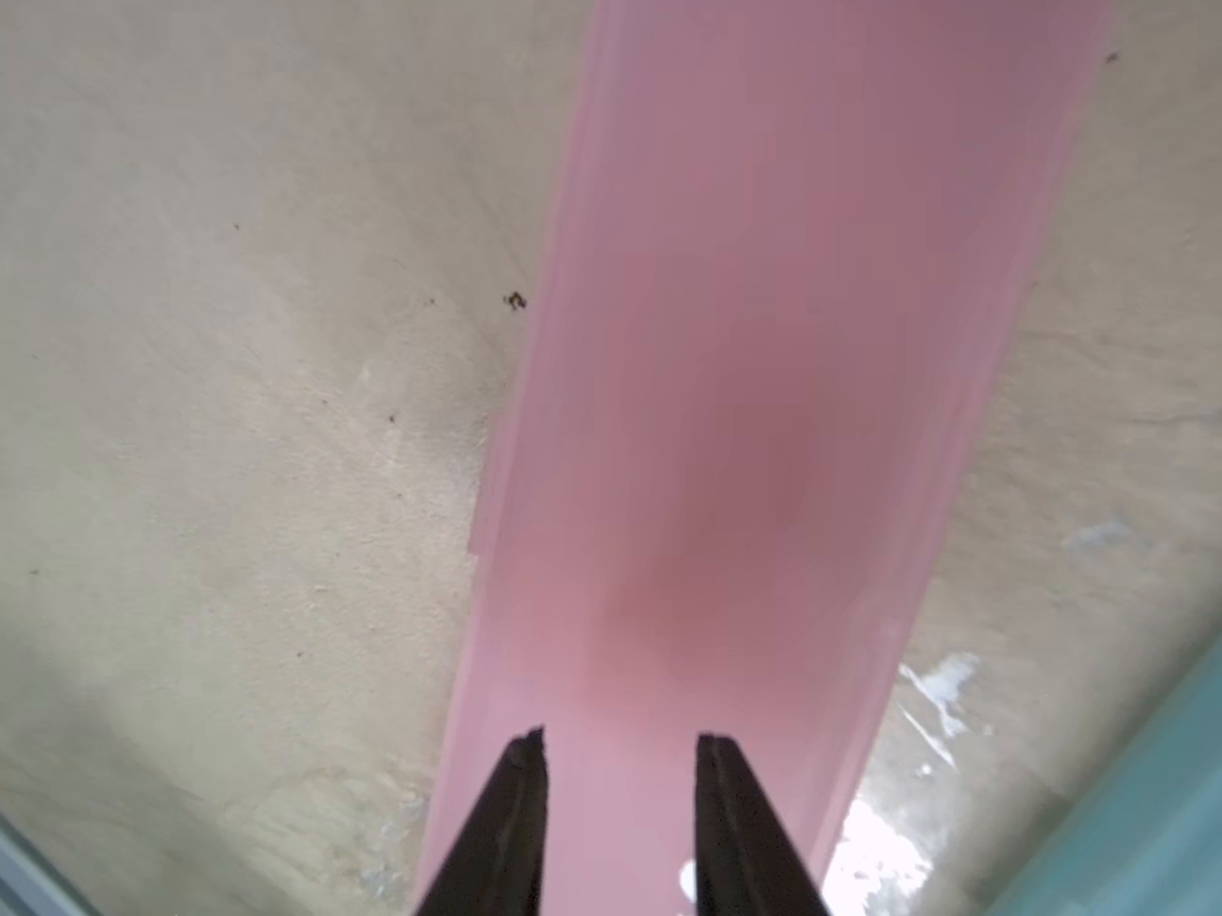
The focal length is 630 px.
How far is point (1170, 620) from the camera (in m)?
0.11
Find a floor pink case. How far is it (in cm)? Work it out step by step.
Location: (853, 19)
Edge pixels: (523, 362), (963, 464)
Size in the image = √((963 − 523)² + (464 − 362)²) = 452 px
True size ≈ 8.4 cm
Depth = focal length × true size / size in the image = 630 × 8.4 / 452 = 11.7 cm
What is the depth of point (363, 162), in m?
0.13
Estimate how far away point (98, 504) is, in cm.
15.1
